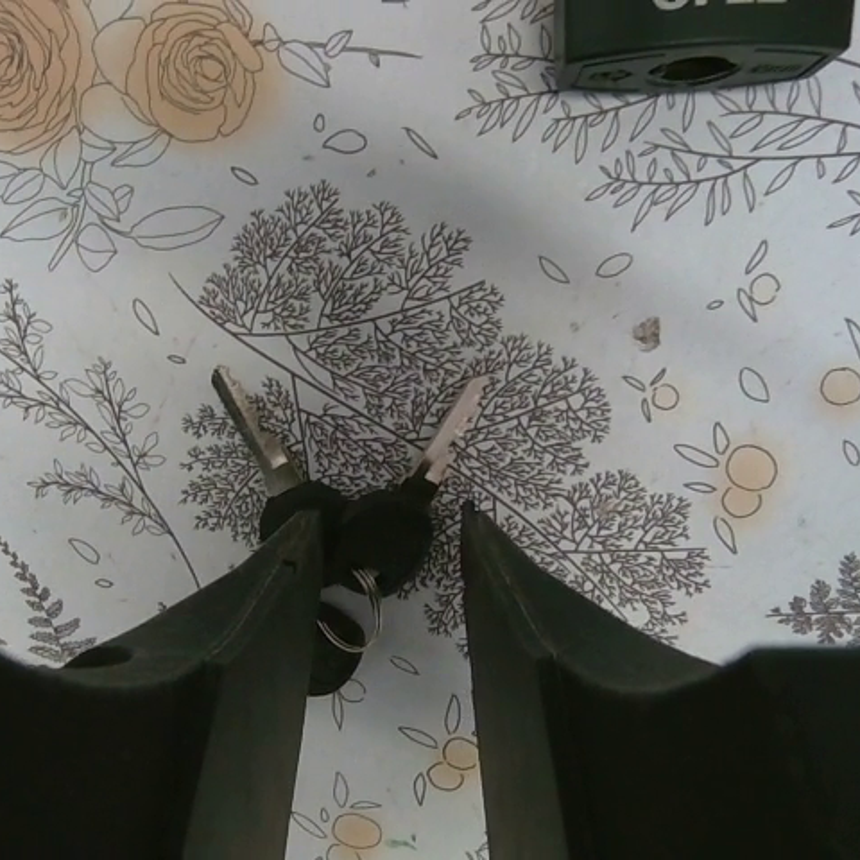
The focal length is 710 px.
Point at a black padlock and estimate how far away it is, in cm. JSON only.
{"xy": [636, 45], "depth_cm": 11.3}
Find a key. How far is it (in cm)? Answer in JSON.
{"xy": [386, 527], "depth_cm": 15.4}
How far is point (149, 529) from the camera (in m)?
0.166
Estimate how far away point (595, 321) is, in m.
0.145
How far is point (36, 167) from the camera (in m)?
0.148
